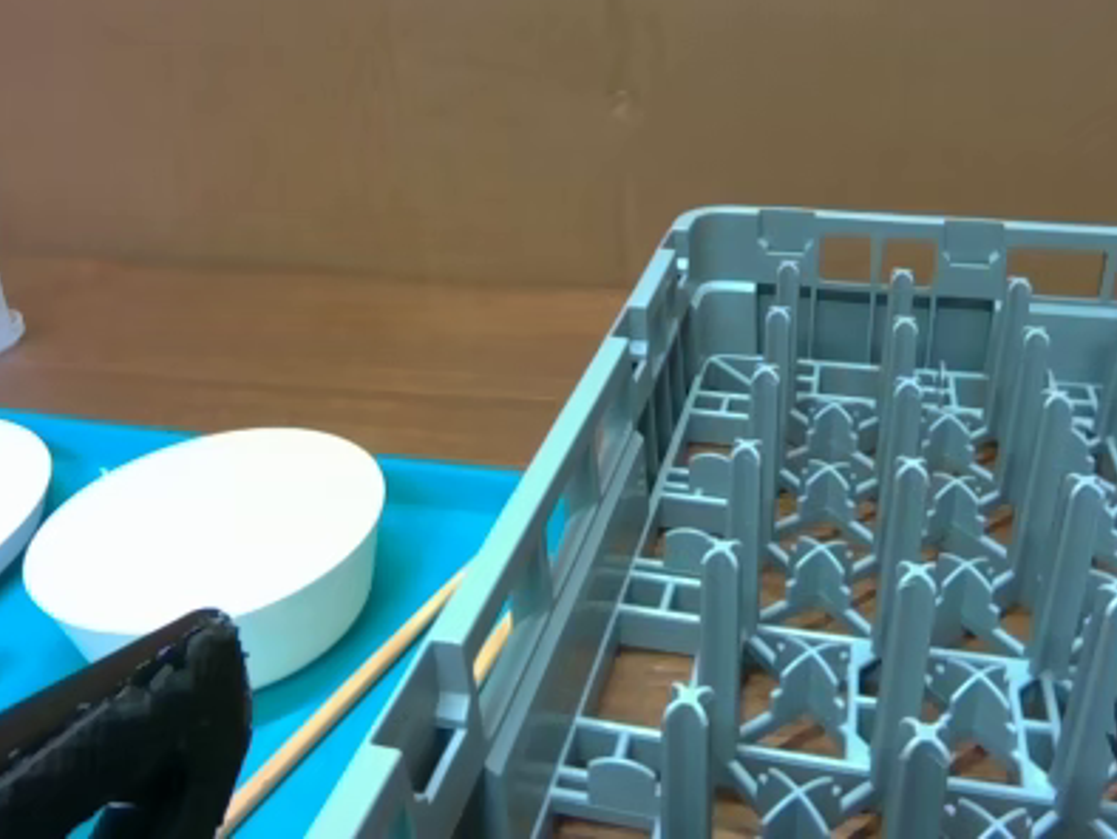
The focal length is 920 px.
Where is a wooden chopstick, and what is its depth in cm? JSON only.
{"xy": [364, 678], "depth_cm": 32.0}
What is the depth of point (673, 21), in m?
0.571
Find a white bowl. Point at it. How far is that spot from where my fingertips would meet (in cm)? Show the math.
Where the fingertips would meet: at (678, 662), depth ≈ 9.5 cm
White bowl: at (225, 525), depth ≈ 33.7 cm
Ahead = object depth − fingertip depth = 33.7 − 9.5 = 24.2 cm
Right of the fingertips ≈ -16.7 cm
Down from the fingertips ≈ 3.9 cm
Distance = √(ahead² + right² + down²) = √(24.2² + (-16.7)² + 3.9²) = 29.7 cm
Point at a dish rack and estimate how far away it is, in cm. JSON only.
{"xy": [900, 469], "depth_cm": 29.3}
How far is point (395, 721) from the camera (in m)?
0.195
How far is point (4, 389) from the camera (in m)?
0.525
